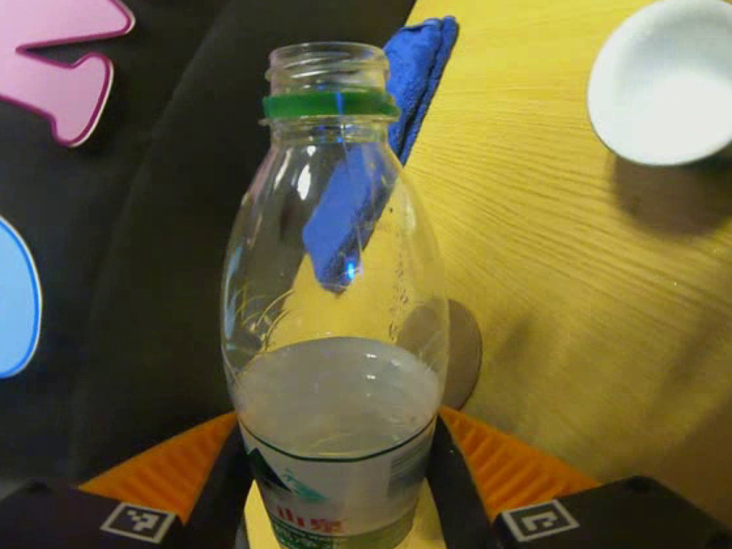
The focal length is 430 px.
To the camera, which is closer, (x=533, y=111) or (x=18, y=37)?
(x=533, y=111)

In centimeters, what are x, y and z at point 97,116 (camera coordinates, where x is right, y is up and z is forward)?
(-31.0, 19.7, 37.7)

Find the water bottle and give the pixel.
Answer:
(335, 307)

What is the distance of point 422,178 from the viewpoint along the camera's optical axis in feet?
1.04

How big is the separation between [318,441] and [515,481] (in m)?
0.05

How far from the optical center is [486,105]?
0.27 meters

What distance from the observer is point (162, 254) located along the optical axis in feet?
1.63

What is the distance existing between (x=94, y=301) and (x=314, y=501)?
1.668ft

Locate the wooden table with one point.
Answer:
(680,320)

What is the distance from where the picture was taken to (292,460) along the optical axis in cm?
9.6

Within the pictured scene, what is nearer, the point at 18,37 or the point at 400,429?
the point at 400,429

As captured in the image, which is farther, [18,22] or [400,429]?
[18,22]

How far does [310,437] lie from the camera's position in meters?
0.10

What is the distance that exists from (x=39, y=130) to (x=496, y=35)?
49.7 centimetres

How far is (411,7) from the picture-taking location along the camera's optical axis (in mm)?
503

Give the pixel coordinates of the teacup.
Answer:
[680,80]

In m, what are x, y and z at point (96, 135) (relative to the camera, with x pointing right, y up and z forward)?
(-0.314, 0.174, 0.387)

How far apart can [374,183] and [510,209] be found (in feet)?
0.48

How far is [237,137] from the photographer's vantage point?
476 millimetres

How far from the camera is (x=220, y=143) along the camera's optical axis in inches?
18.43
